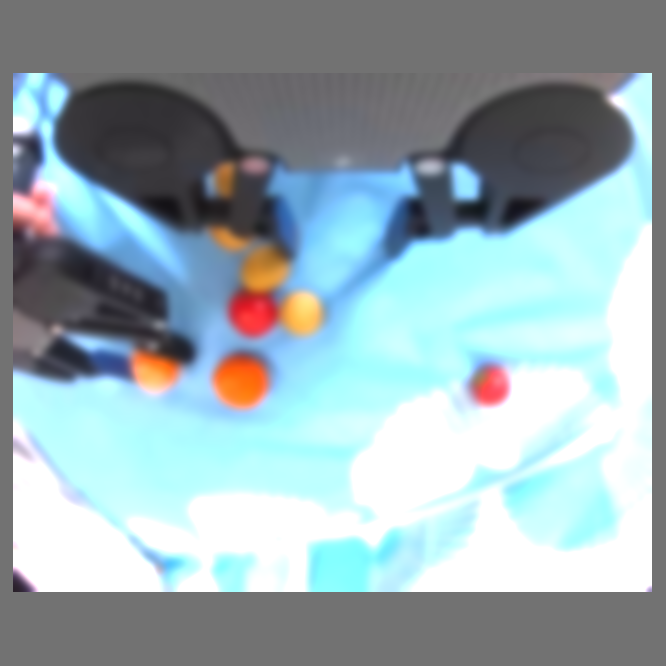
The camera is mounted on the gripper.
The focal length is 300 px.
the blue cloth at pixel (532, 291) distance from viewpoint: 0.175m.
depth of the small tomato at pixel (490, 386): 0.192m.
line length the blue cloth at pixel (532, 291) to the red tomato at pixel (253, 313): 0.184m.
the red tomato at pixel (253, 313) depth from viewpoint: 0.165m.
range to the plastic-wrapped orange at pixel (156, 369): 0.173m.
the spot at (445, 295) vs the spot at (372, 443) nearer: The spot at (445, 295).
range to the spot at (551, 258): 0.164m.
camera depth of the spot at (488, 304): 0.179m.
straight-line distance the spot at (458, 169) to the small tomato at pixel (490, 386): 0.147m.
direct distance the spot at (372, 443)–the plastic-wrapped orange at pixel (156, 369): 0.180m.
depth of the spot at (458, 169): 0.138m.
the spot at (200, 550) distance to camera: 0.423m.
